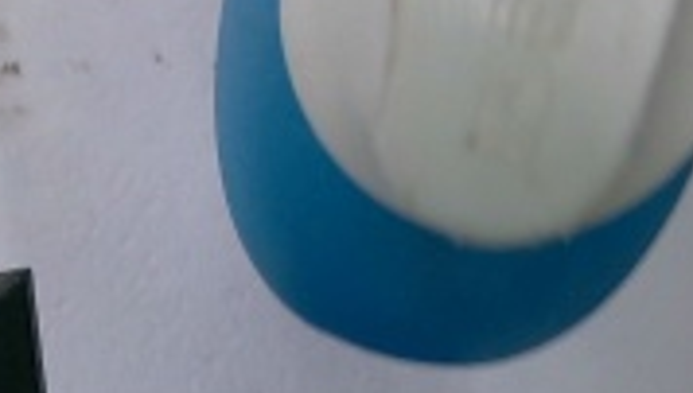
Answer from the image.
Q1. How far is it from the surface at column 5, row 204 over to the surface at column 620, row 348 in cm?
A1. 19.1

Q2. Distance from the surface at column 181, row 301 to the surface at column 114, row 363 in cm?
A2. 2.9

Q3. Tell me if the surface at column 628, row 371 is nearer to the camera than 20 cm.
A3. no

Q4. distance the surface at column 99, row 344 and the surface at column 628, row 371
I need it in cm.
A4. 16.3

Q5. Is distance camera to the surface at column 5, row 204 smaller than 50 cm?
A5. yes

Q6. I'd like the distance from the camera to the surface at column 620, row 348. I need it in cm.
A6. 25.3

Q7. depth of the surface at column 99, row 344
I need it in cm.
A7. 25.8

